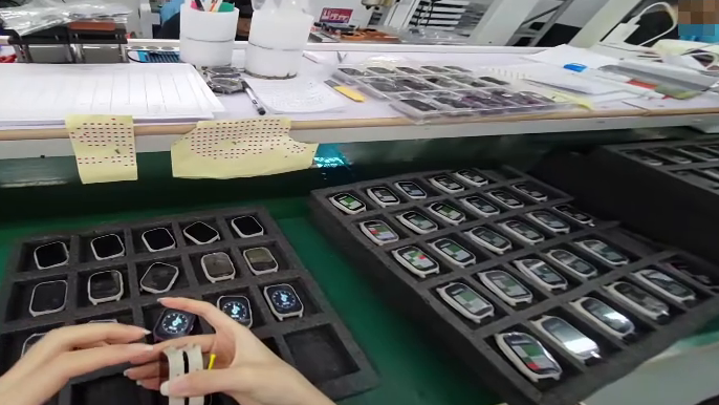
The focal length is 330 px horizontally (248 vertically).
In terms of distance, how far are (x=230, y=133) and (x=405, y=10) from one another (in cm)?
137.0

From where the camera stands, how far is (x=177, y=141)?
0.33m

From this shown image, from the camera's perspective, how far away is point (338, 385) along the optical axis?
36.0cm

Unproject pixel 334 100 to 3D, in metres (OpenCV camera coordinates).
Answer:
(-0.028, -0.177, 0.449)

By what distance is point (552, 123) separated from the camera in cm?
64.3

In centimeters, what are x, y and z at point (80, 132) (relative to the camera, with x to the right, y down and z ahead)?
(-26.5, -9.0, 25.3)

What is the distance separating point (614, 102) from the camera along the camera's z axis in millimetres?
737

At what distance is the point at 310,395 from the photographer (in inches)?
10.87

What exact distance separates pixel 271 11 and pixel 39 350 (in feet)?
1.76

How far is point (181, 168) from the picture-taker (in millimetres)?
366

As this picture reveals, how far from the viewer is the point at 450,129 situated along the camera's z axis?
53.3 cm

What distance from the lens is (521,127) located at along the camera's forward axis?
611 mm

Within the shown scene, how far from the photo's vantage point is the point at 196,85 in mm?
379

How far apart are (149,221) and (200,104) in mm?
241

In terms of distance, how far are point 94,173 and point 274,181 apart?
41.74 inches

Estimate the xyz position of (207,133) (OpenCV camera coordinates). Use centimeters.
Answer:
(-15.9, -10.1, 33.6)
